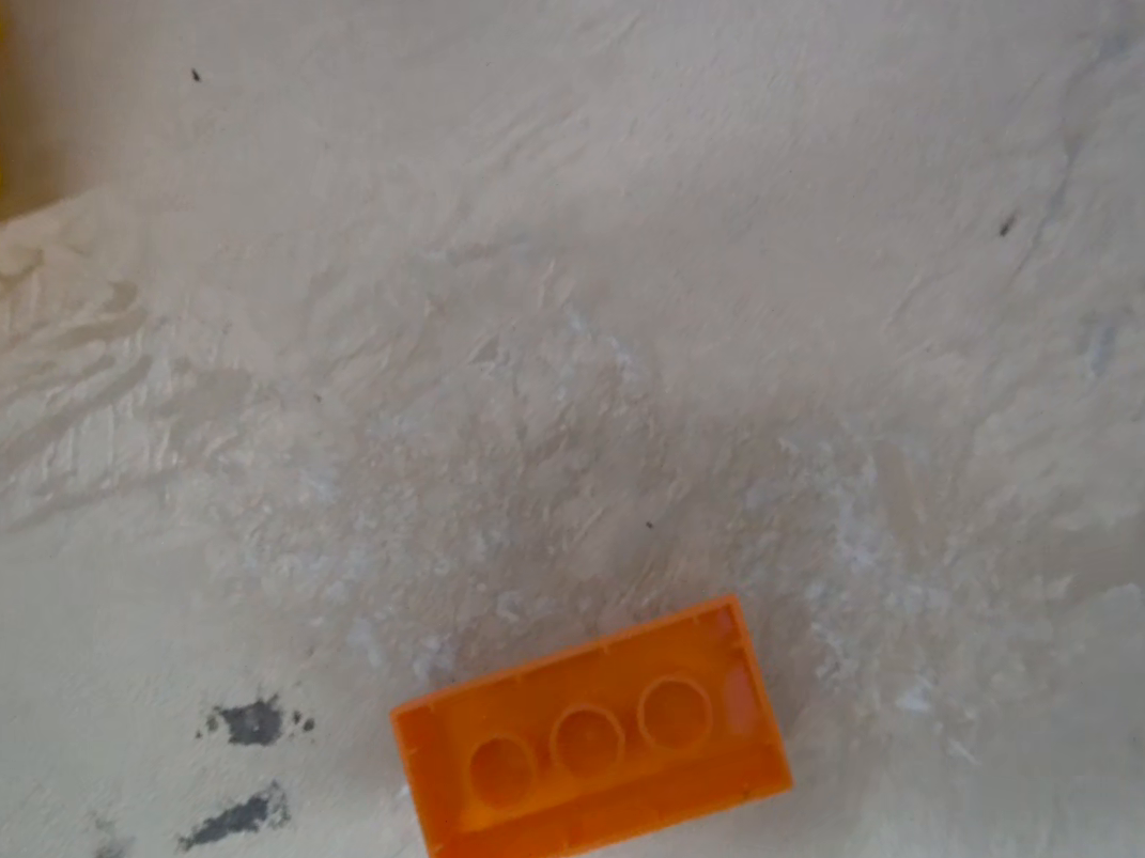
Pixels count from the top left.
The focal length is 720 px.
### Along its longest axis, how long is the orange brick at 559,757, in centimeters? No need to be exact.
6 centimeters

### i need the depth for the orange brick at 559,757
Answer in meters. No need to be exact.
0.13 meters

